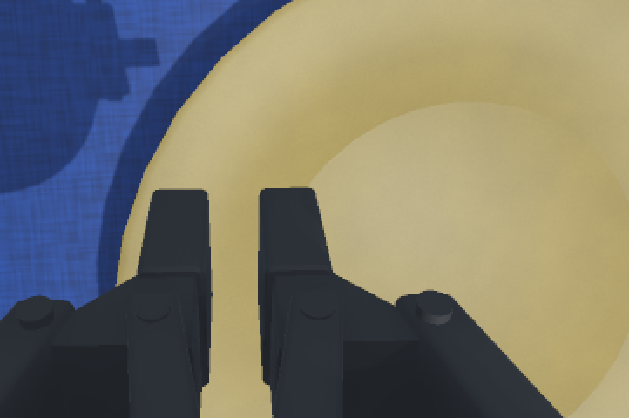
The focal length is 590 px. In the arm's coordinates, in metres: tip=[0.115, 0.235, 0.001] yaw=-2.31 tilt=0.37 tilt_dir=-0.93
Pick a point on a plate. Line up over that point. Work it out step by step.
Plate: at (513, 183)
Going straight down, the gripper lands at: (212, 154)
Error right in the image ~ 0.113 m
Error up in the image ~ -0.015 m
Image right, in the arm's axes = (cos(yaw), sin(yaw)) = (cos(-2.31), sin(-2.31)) = (-0.674, -0.739)
Image up, in the arm's axes = (-sin(yaw), cos(yaw)) = (0.739, -0.674)
Move = error right * image right + error up * image up = 0.113 * (-0.674, -0.739) + (-0.015) * (0.739, -0.674) = (-0.087, -0.073) m
Target = tip + move = (0.115, 0.235) + (-0.087, -0.073) = (0.028, 0.162) m
Distance to move = sqrt((-0.087)**2 + (-0.073)**2) = 0.114 m
Lined up already (within 0.02 m)? 0.114 >= 0.02, so no
